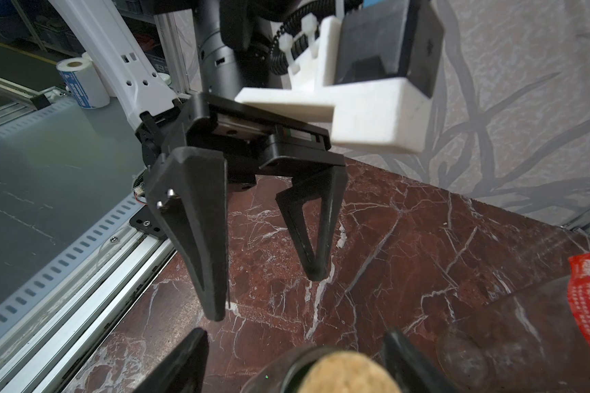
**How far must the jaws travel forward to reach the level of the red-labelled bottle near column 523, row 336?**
2.9 inches

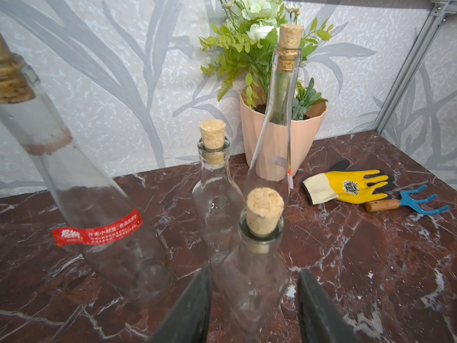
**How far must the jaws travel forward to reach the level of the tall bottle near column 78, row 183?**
3.0 inches

